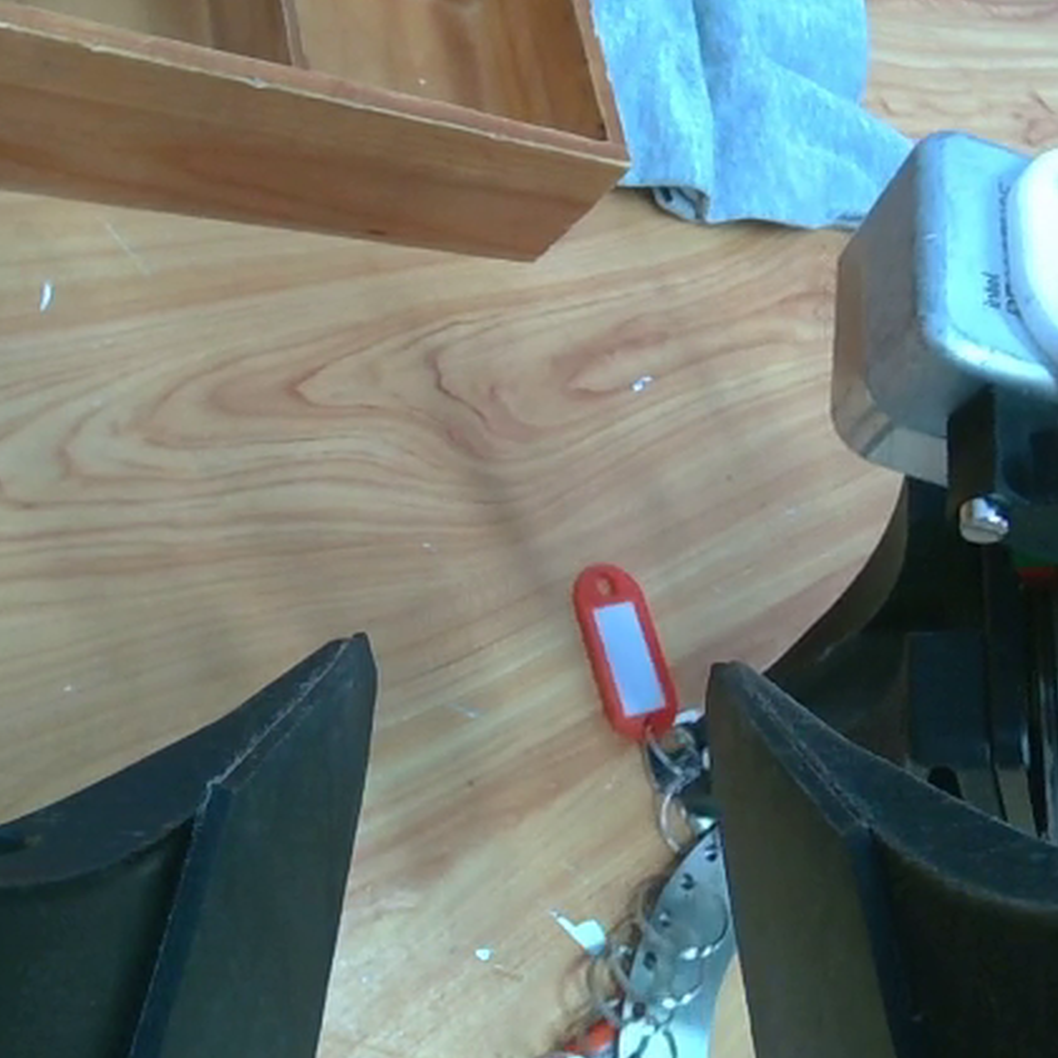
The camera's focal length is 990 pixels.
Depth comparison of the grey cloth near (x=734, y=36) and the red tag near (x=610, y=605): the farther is the grey cloth.
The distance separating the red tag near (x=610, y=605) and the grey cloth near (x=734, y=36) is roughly 21 centimetres.
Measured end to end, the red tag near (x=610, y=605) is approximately 5 centimetres.
